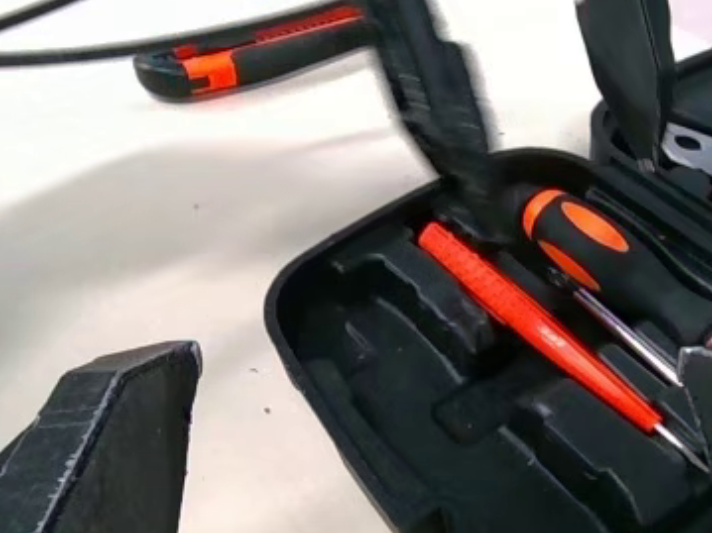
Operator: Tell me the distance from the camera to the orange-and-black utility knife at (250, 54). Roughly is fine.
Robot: Maybe 40 cm.
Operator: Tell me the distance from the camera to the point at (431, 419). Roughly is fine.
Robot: Maybe 24 cm.
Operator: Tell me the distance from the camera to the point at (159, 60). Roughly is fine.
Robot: Maybe 40 cm.
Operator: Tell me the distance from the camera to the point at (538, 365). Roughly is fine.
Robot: Maybe 25 cm.
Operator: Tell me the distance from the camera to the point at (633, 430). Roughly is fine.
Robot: Maybe 22 cm.
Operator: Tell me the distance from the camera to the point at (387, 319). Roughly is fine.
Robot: Maybe 27 cm.
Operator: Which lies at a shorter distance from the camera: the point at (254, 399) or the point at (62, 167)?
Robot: The point at (254, 399), I think.
